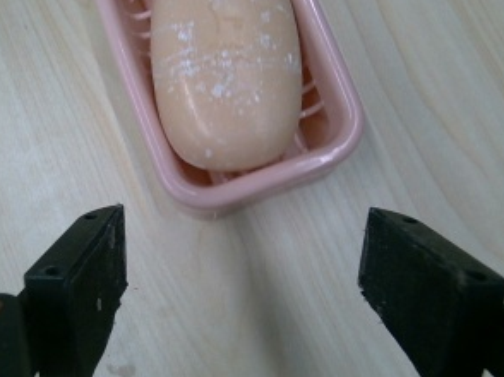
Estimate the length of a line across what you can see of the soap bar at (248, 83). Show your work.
Physical size ≈ 5.5 cm
Opposite edges: (155, 83), (300, 83)
Apparent size = 300 − 155 = 145 px
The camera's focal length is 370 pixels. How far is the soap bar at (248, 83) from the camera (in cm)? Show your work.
Distance from the camera = focal length × physical size ÷ apparent size = 370 × 5.5 ÷ 145 = 14.0 cm
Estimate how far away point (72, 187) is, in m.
0.177
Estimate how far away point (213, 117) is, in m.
0.136
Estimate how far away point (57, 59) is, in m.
0.185
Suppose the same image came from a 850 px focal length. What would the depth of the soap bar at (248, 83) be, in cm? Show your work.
Distance from the camera = focal length × physical size ÷ apparent size = 850 × 5.5 ÷ 145 = 32.2 cm
